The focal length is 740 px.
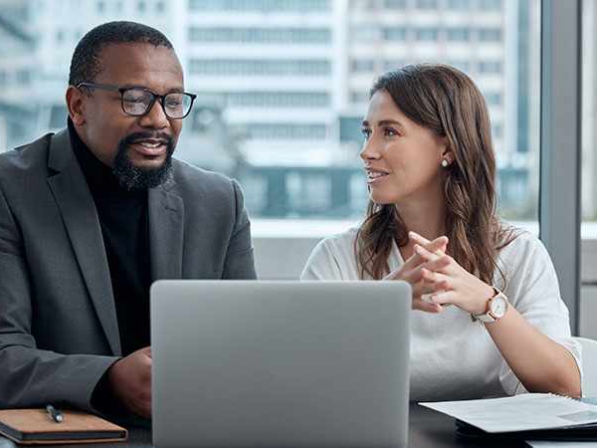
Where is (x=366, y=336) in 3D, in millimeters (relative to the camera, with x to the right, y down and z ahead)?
(99, 162, 1076)

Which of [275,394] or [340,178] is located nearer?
[275,394]

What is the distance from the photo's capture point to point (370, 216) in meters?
2.13

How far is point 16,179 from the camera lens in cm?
184

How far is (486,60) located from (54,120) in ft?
5.34

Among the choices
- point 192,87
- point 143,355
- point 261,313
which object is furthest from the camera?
point 192,87

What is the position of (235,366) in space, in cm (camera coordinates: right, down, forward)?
(-9, 21, 107)

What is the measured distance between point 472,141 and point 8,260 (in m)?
1.23

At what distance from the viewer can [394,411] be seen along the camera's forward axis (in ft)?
3.57

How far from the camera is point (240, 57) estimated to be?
274cm

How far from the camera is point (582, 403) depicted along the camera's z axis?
1.38m

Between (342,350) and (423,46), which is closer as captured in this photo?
(342,350)

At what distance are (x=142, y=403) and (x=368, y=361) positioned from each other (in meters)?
0.49

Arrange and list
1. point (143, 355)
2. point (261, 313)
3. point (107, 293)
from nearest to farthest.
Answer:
point (261, 313) → point (143, 355) → point (107, 293)

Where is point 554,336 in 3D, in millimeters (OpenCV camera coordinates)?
(607, 268, 1774)

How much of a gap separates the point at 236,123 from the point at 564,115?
3.78ft

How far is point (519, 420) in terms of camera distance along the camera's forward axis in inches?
49.4

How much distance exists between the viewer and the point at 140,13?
270 centimetres

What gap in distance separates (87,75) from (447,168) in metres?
1.01

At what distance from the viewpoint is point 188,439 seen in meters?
1.08

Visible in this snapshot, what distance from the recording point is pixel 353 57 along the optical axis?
9.13 ft

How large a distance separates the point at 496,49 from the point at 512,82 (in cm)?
14

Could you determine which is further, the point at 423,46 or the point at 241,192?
the point at 423,46
